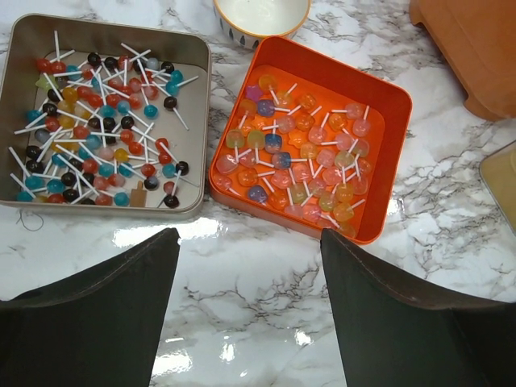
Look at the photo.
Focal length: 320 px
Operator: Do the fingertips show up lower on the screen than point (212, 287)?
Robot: No
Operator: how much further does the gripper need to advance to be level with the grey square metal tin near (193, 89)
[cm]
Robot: About 25.0 cm
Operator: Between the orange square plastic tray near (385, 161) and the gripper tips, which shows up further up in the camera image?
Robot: The orange square plastic tray near (385, 161)
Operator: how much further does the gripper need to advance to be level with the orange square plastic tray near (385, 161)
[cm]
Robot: About 18.2 cm
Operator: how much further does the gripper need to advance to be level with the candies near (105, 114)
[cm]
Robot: About 20.1 cm
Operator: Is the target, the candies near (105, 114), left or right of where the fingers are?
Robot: Left
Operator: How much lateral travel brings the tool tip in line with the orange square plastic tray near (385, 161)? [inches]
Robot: 5.9 in right
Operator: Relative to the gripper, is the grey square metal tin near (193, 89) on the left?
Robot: Yes
